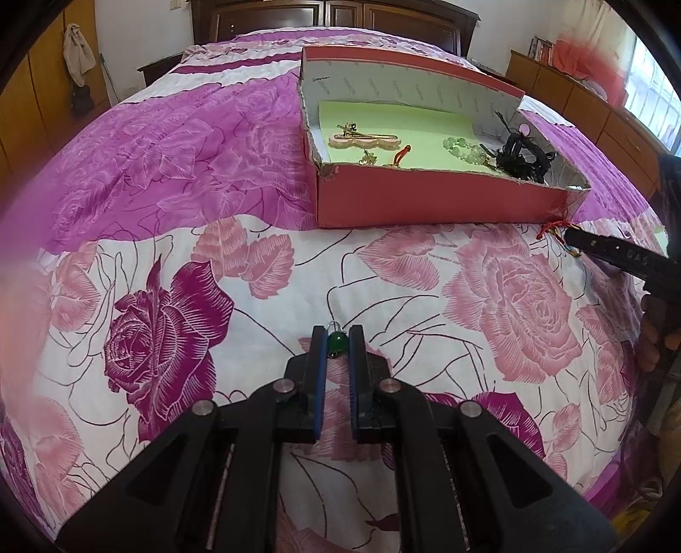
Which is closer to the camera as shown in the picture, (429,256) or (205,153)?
(429,256)

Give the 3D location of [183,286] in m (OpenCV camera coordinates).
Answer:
(-0.076, 0.007, 0.115)

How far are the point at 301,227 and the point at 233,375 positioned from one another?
9.5cm

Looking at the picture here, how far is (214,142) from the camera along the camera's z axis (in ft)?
0.694

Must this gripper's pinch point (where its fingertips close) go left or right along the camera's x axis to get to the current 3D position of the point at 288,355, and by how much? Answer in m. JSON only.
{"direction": "left", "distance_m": 0.021}

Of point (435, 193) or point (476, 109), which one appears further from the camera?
point (476, 109)

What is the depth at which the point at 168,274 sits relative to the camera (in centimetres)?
11.8

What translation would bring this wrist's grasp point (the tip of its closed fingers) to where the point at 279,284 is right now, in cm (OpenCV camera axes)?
(-2.9, -2.9, 0.2)

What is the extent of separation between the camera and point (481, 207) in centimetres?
15.5

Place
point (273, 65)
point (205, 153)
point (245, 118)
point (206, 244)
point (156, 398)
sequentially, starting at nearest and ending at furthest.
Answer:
point (156, 398)
point (206, 244)
point (205, 153)
point (245, 118)
point (273, 65)

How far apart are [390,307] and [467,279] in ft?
0.181

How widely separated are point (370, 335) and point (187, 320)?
0.088 meters

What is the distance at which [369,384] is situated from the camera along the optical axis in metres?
0.081

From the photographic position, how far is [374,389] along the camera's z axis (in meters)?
0.077

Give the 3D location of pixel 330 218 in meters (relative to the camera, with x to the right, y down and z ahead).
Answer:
(-0.004, -0.032, 0.151)

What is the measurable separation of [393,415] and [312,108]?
0.886ft

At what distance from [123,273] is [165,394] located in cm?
8.7

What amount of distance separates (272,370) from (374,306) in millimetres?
59

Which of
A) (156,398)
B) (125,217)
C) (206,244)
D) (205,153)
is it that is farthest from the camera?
(205,153)

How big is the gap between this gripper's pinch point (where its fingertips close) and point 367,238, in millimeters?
63

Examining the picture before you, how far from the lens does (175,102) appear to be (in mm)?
310

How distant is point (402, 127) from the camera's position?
9.59 inches

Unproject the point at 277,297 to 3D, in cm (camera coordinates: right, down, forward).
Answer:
(-2.9, 1.2, 12.7)

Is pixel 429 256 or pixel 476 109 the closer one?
pixel 429 256

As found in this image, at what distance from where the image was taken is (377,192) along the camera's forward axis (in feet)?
0.449

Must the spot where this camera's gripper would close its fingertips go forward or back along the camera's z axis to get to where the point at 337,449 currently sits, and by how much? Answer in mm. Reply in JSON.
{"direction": "back", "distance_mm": 41}

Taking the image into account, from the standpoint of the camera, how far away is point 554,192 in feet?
0.474
